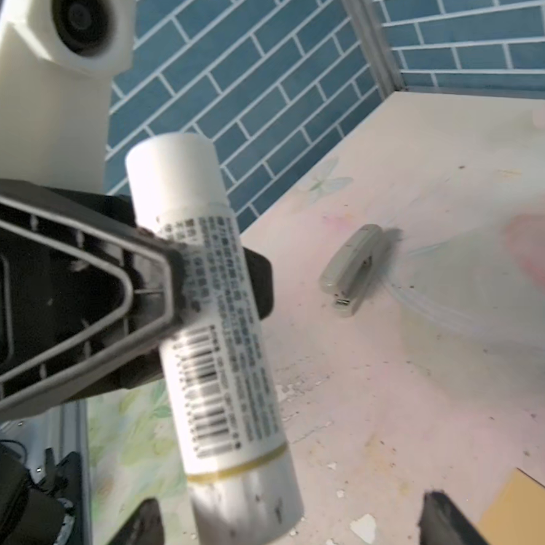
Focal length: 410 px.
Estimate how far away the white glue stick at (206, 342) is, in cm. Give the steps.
Actual span ~ 2.3 cm
Opposite edges: (160, 352), (260, 331)
Apparent span = sqrt((260 - 160)**2 + (352 - 331)**2) = 102 px
Distance from the camera = focal length * actual span / apparent span = 410 * 2.3 / 102 = 9.2 cm
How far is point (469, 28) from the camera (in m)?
0.583
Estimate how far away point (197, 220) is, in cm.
9.5
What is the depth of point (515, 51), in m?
0.548
